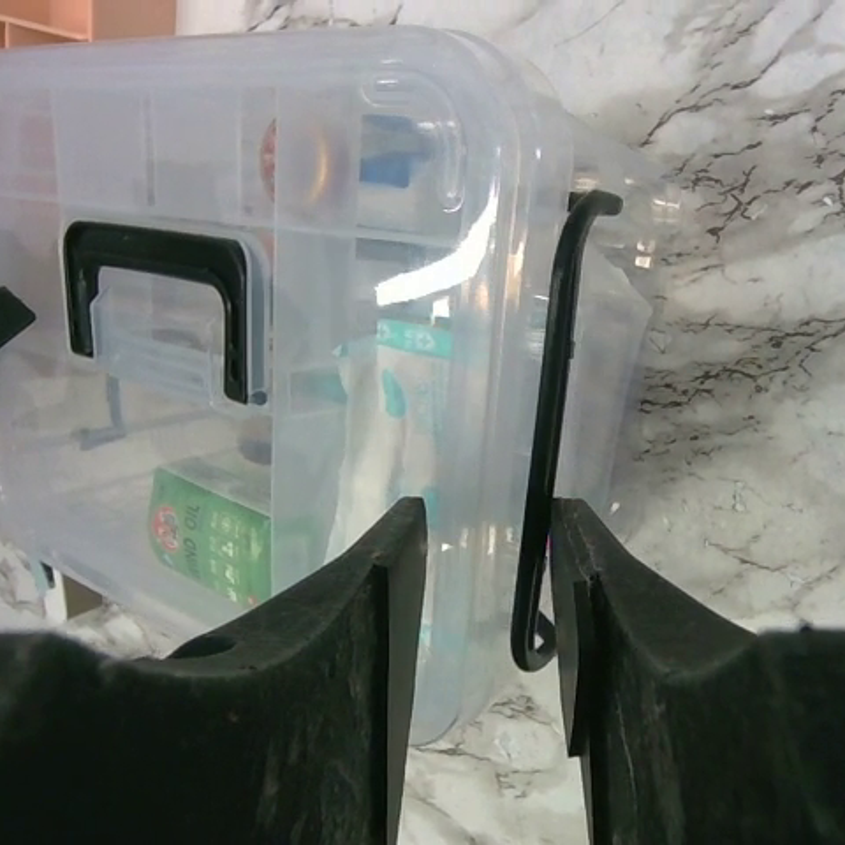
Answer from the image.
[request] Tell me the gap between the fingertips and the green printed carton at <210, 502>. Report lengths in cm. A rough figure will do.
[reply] 10
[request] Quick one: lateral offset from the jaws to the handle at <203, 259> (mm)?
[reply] left by 71
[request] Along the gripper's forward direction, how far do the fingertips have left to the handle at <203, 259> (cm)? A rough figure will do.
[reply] 6
